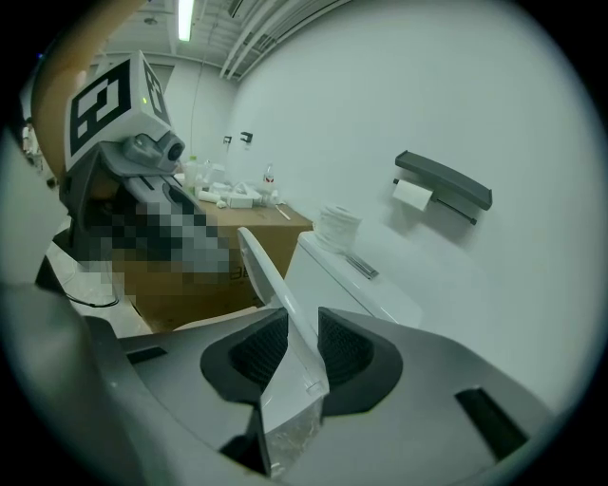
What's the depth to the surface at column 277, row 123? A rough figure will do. 920 millimetres
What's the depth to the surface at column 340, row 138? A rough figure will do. 563 millimetres
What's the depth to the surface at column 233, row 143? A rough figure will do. 1759 millimetres
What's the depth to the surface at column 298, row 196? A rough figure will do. 800 millimetres
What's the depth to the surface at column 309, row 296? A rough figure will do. 365 millimetres
